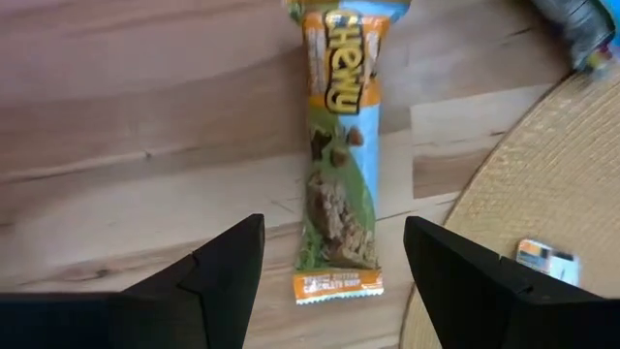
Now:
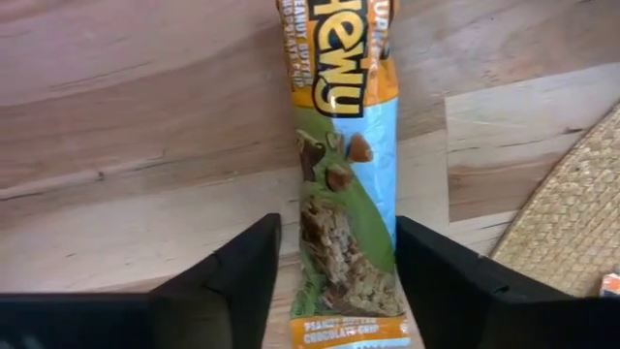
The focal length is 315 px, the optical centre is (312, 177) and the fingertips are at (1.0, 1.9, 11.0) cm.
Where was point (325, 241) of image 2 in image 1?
[327, 205]
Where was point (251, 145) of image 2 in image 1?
[268, 137]
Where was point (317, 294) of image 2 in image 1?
[317, 250]
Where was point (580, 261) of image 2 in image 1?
[505, 229]
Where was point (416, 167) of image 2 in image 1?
[390, 156]
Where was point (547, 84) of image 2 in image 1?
[481, 100]
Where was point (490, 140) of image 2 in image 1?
[442, 137]
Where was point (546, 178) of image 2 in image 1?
[481, 167]
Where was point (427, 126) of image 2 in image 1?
[398, 126]
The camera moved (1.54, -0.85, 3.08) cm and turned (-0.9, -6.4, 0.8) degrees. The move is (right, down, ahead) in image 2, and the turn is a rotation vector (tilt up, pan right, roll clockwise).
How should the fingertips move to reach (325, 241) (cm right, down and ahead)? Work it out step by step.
In image 1: (327, 205)
Lens distortion: small
With the camera's turn undone = (327, 205) rotated by (0.9, 6.4, -0.8) degrees = (363, 200)
Parallax in y = 200 - 241 = -41 px
Pixels from centre = 200 - 177 = 23 px
Depth = (focal length · move down - pixels from centre · move ahead) / parallax = (315 · (-0.85) - 23 · 3.08) / (-41) = (-267.75 - 70.84) / (-41) = -338.59 / (-41) = 8.3 cm
Right of the camera = (x - centre x) · depth / focal length = (325 - 312) · 8.3 / 315 = 0.3 cm
Down from the camera = (y - centre y) · depth / focal length = (241 - 177) · 8.3 / 315 = 1.7 cm
From the fingertips = (right, down, depth) - fingertips = (0.3, 1.7, 8.3) - (1.0, 1.9, 11.0) = (-0.7, -0.2, -2.7) cm
Is that point where the fingertips would close? maybe
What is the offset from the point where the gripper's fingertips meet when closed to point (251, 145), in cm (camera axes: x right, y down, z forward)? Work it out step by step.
In image 1: (268, 137)
Lens distortion: small
With the camera's turn undone = (268, 137) rotated by (0.9, 6.4, -0.8) degrees = (303, 133)
Parallax in x = 303 - 251 = 52 px
Pixels from centre = 303 - 312 = -9 px
Depth = (focal length · move right - pixels from centre · move ahead) / parallax = (315 · 1.54 - (-9) · 3.08) / 52 = (485.1 - (-27.72)) / 52 = 512.82 / 52 = 9.9 cm
Right of the camera = (x - centre x) · depth / focal length = (251 - 312) · 9.9 / 315 = -1.9 cm
Down from the camera = (y - centre y) · depth / focal length = (145 - 177) · 9.9 / 315 = -1.0 cm
From the fingertips = (right, down, depth) - fingertips = (-1.9, -1.0, 9.9) - (1.0, 1.9, 11.0) = (-2.9, -2.9, -1.1) cm
Is that point where the fingertips would close? no
